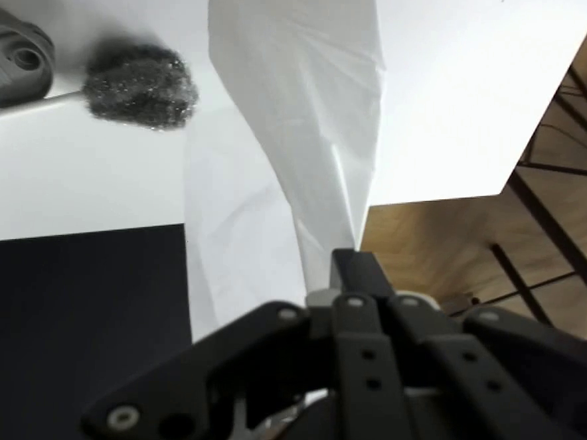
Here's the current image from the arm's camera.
far object the black panel at x=67, y=334 vs the surface at x=522, y=188: the surface at x=522, y=188
the surface at x=471, y=40 depth (from camera): 49.4 centimetres
camera range to the surface at x=468, y=211: 195.6 centimetres
the surface at x=293, y=438 camera depth: 8.4 centimetres
the surface at x=410, y=251 z-depth: 207.9 centimetres
depth of the surface at x=544, y=427: 7.8 centimetres
